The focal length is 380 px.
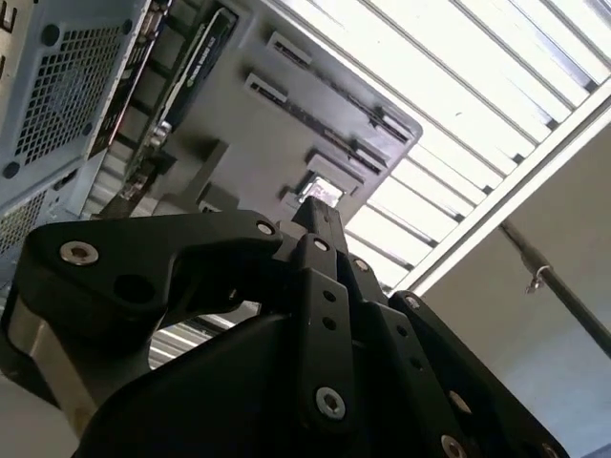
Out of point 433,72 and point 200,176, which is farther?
point 433,72

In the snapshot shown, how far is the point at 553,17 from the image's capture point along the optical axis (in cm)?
30.4

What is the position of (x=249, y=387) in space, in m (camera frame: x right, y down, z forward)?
(-0.010, 0.029, 0.067)

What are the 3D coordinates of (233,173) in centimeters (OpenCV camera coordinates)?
(-7.0, -5.4, 36.8)

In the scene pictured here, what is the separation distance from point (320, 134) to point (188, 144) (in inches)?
4.88

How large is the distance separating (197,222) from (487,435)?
82 mm

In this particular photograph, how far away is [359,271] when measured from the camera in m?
0.12

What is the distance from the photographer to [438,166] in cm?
37.1

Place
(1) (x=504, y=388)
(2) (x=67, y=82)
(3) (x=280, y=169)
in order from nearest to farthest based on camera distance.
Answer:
(1) (x=504, y=388) → (2) (x=67, y=82) → (3) (x=280, y=169)

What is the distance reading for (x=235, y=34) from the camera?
0.997 ft

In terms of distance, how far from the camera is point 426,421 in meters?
0.07

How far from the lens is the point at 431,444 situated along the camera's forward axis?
6.2 cm

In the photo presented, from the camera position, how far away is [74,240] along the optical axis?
0.07 m

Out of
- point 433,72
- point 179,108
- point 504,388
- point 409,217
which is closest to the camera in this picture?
point 504,388

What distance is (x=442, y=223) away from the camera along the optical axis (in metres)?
0.41

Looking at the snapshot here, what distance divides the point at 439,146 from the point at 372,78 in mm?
93

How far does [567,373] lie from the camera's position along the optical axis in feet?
3.97

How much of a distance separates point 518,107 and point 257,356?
362mm

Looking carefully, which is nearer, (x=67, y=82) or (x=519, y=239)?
(x=67, y=82)

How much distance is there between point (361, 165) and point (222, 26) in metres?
0.17

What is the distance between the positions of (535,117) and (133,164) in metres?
0.35

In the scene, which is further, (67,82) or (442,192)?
(442,192)

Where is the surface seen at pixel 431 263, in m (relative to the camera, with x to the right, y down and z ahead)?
(0.146, 0.041, 0.432)
